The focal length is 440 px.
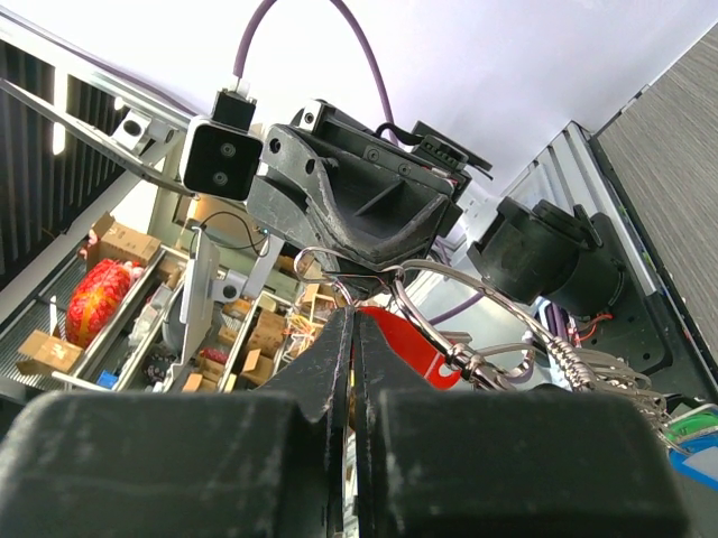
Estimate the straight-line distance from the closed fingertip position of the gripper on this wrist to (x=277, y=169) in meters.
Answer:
0.11

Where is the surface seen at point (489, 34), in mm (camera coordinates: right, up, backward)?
(167, 304, -564)

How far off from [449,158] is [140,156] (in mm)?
552

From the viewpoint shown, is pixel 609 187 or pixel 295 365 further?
pixel 609 187

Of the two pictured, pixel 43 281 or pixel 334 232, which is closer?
pixel 334 232

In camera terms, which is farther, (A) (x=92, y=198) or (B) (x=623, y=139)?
(A) (x=92, y=198)

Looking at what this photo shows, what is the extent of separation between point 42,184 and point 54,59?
3.42 metres

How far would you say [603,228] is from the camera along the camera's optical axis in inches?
18.21

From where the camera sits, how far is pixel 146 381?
340.8cm

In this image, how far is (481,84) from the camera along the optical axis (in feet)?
2.00

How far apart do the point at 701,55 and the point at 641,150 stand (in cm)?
10.9

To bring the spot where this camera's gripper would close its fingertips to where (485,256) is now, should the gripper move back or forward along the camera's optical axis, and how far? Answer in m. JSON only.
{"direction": "forward", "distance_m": 0.235}

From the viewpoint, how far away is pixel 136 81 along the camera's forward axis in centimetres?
67.0

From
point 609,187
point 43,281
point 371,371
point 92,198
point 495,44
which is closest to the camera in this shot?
point 371,371

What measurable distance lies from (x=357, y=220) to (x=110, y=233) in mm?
4204

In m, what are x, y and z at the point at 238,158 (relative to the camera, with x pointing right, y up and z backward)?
(-0.072, 0.065, -0.258)

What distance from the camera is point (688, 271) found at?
36.1cm

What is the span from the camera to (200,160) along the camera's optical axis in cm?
25.1

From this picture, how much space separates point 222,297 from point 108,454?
742mm

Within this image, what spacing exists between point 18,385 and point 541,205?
3952 mm

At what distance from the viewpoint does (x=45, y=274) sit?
3.66m

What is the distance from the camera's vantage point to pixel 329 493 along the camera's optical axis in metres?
0.07

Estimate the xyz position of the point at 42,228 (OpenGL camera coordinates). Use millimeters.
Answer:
(-2679, 341, -3654)

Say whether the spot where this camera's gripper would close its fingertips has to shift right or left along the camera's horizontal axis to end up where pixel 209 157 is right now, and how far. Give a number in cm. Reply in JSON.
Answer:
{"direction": "left", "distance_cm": 8.4}

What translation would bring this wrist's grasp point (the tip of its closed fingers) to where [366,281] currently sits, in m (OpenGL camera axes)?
(0.005, 0.013, -0.001)

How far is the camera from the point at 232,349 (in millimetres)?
3664

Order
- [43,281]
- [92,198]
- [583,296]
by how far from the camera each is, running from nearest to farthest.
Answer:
[583,296] < [43,281] < [92,198]
